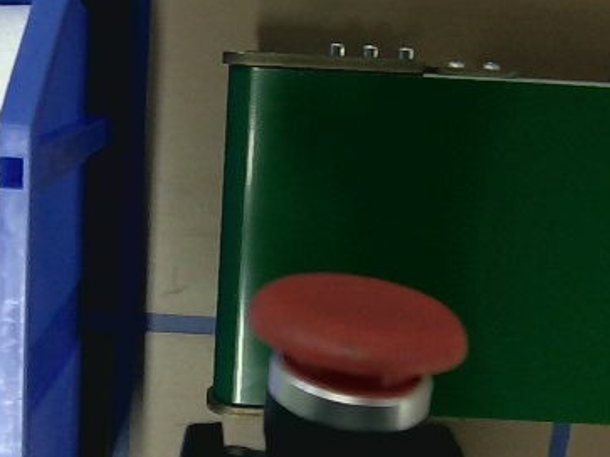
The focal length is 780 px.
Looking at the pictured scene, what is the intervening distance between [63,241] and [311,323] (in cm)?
23.7

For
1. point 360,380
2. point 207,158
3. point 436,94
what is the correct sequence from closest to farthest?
point 360,380 < point 436,94 < point 207,158

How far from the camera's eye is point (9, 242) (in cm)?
25.8

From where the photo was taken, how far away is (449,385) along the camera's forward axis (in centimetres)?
35.3

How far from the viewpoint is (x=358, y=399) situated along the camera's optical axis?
0.434 feet

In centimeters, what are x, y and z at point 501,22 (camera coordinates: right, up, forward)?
(9.7, 10.2, 38.4)

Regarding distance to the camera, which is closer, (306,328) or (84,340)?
(306,328)

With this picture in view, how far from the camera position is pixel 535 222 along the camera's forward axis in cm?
33.8

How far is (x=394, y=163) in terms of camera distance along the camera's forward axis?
329mm

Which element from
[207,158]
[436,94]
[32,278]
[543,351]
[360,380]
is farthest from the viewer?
[207,158]

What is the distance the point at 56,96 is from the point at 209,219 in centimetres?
12.1

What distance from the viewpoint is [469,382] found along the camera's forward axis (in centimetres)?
35.3

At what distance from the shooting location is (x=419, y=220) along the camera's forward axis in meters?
0.335

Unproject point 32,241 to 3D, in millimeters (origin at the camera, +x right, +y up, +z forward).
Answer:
(-93, -4, 264)

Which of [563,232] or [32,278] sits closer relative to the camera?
[32,278]

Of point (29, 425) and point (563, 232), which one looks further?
point (563, 232)

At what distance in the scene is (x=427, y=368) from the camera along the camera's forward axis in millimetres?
136

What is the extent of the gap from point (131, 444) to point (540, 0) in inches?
12.42

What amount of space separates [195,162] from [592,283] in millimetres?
195

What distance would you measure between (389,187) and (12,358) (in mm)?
163

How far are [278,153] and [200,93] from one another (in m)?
0.082

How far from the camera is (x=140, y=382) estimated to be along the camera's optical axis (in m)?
0.422

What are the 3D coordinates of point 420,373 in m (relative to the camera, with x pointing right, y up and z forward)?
(0.020, -0.025, 0.136)
